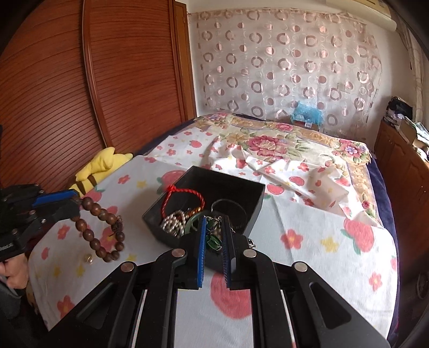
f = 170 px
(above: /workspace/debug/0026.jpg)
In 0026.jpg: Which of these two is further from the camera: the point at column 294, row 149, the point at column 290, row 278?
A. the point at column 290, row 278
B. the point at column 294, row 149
B.
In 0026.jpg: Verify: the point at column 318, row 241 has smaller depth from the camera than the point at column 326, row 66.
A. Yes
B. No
A.
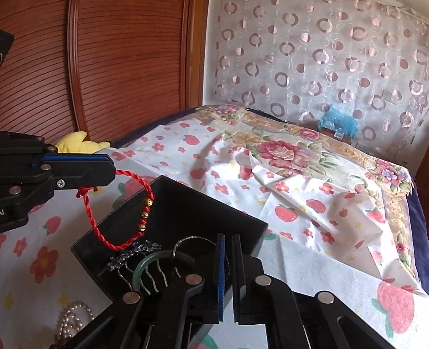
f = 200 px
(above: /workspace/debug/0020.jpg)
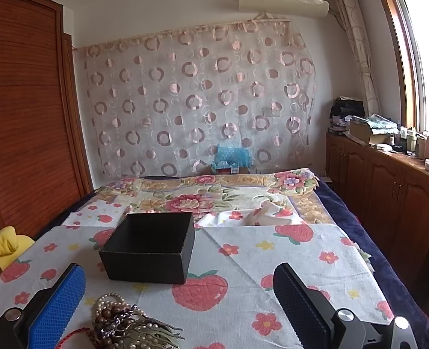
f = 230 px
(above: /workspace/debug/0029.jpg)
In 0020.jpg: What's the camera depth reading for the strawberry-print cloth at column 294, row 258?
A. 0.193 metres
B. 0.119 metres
A.
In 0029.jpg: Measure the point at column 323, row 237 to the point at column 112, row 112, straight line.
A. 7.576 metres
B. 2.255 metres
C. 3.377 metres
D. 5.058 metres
B.
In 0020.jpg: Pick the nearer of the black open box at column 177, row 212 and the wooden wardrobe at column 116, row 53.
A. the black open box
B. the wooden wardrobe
A.
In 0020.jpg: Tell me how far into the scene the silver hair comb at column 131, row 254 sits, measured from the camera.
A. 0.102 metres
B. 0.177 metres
B.
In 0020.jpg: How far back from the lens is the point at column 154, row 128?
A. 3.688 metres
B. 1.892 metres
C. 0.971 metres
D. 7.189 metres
C.
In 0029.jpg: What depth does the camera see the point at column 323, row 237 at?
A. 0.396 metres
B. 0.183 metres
A.
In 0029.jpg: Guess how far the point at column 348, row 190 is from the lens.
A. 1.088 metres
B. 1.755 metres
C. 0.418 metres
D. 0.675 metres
B.
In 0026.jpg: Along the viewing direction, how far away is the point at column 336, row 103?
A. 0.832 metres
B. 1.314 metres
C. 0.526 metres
B.
